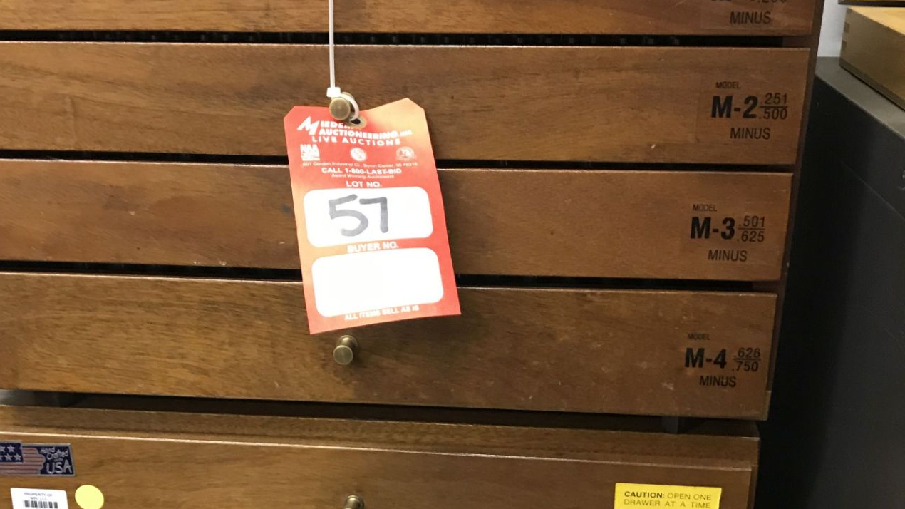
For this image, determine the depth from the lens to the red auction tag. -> About 73.9 cm.
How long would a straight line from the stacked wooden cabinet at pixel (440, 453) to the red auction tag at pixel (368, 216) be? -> About 14.4 cm.
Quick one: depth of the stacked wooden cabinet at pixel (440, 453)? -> About 80.7 cm.
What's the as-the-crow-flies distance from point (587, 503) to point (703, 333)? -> About 11.4 cm.
